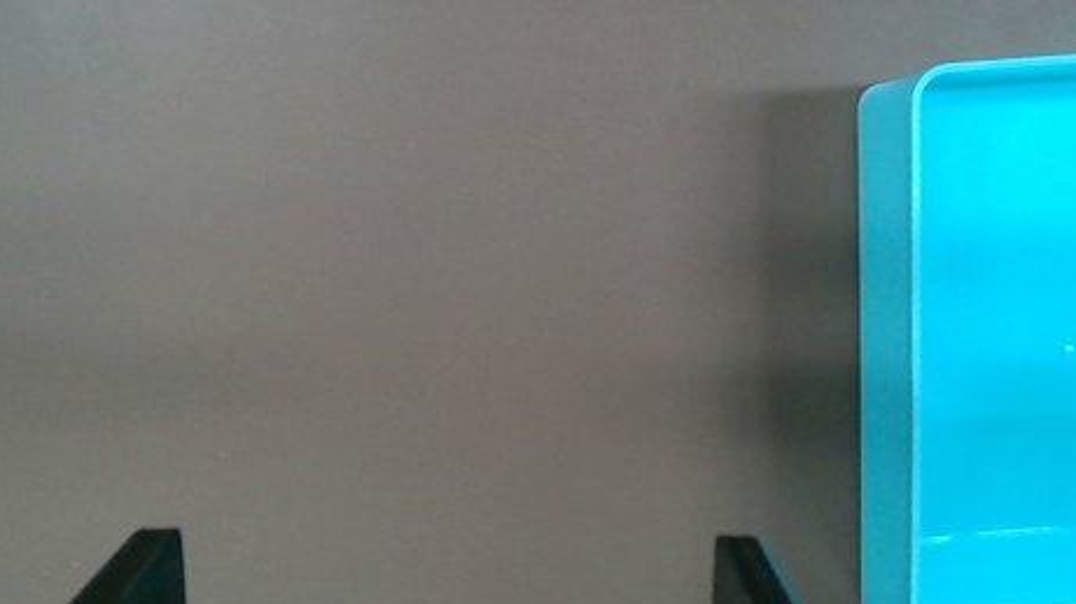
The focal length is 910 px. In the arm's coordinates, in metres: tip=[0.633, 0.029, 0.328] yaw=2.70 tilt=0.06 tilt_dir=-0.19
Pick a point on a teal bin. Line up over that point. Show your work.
Teal bin: pixel (890, 364)
Spot straight below the gripper: (526, 258)
Gap right in the image ≈ 0.175 m
Gap up in the image ≈ -0.043 m
Image right, in the arm's axes = (cos(yaw), sin(yaw)) = (cos(2.70), sin(2.70)) = (-0.904, 0.427)
Image up, in the arm's axes = (-sin(yaw), cos(yaw)) = (-0.427, -0.904)
Move = gap right · image right + gap up · image up = 0.175 · (-0.904, 0.427) + (-0.043) · (-0.427, -0.904) = (-0.140, 0.114) m
Target = tip + move = (0.633, 0.029) + (-0.140, 0.114) = (0.493, 0.143) m
Distance to move = √((-0.140)² + 0.114²) = 0.181 m
Lined up already (within 0.02 m)? 0.181 ≥ 0.02, so no
